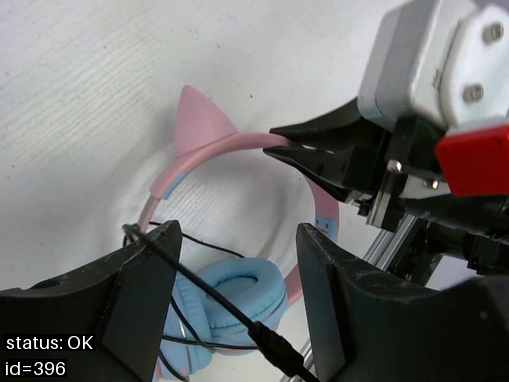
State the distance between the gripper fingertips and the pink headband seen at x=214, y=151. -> approx 8.4 cm
